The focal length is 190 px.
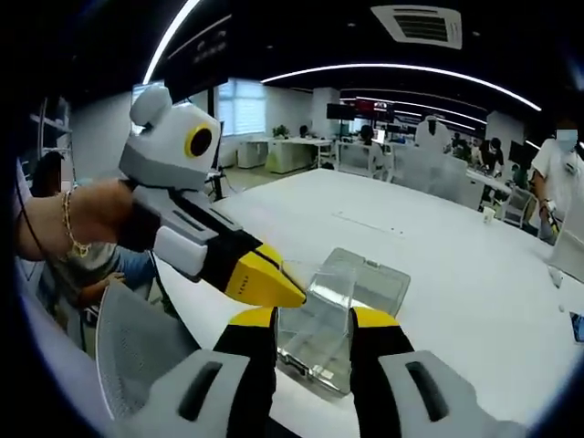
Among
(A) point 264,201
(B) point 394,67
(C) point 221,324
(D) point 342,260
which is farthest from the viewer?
(B) point 394,67

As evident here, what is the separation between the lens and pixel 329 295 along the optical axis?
0.116 meters

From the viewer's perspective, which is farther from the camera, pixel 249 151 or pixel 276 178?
pixel 249 151

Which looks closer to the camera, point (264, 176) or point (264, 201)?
point (264, 201)

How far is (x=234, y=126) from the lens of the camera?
14.045 ft

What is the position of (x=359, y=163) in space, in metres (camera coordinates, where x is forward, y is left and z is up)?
(2.145, -0.628, 0.700)

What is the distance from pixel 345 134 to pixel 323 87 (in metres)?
2.691

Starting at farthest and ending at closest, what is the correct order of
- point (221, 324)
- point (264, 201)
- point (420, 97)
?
1. point (420, 97)
2. point (264, 201)
3. point (221, 324)

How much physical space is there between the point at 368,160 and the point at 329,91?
4388mm

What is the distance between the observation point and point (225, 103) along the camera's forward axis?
3.861m

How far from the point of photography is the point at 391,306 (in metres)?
0.277

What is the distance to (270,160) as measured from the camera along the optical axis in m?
4.055

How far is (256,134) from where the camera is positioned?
482.0 cm

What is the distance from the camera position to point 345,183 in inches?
41.71

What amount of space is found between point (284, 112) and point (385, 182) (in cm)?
518.8

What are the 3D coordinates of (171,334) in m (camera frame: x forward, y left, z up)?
(0.222, 0.228, -0.187)

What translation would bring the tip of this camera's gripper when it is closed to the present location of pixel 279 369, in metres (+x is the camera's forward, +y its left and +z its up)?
(0.098, 0.052, -0.164)

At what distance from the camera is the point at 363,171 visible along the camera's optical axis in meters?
2.114

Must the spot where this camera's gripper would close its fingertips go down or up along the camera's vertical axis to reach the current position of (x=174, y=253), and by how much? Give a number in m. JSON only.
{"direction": "up", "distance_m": 0.039}

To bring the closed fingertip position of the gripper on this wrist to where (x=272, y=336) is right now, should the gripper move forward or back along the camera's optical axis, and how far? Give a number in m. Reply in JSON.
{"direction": "back", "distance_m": 0.053}

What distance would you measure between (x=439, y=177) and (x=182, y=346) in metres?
1.487

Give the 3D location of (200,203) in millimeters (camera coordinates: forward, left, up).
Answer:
(137, 85, 15)

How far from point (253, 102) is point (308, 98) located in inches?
82.77

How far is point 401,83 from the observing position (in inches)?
157.28

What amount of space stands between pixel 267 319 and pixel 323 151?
452.0 centimetres

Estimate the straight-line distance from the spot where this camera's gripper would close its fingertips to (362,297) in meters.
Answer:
0.208

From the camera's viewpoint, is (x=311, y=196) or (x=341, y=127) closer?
(x=311, y=196)
